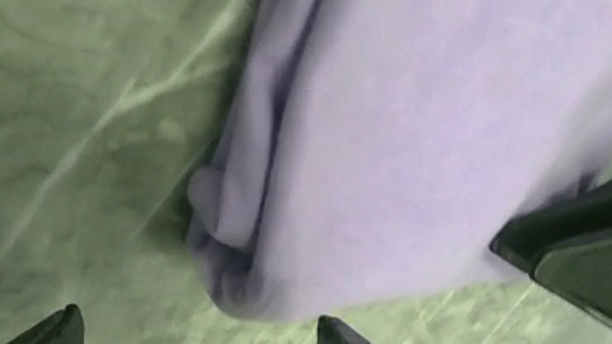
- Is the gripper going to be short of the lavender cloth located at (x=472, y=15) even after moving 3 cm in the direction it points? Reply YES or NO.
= YES
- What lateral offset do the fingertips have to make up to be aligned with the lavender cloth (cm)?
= 7.1 right
